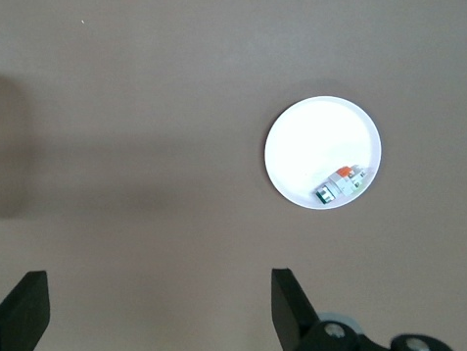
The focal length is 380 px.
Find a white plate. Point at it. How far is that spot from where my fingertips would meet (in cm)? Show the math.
Where the fingertips would meet: at (160, 276), depth ≈ 16.4 cm
White plate: at (323, 134), depth ≈ 61.5 cm
Forward = object depth - fingertip depth = 61.5 - 16.4 = 45.1 cm
Right of the fingertips ≈ 23.5 cm
Down from the fingertips ≈ -6.6 cm
Distance = sqrt(forward^2 + right^2 + down^2) = sqrt(45.1^2 + 23.5^2 + (-6.6)^2) = 51.3 cm
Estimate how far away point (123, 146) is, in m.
0.646
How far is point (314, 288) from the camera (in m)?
0.657
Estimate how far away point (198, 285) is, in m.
0.671
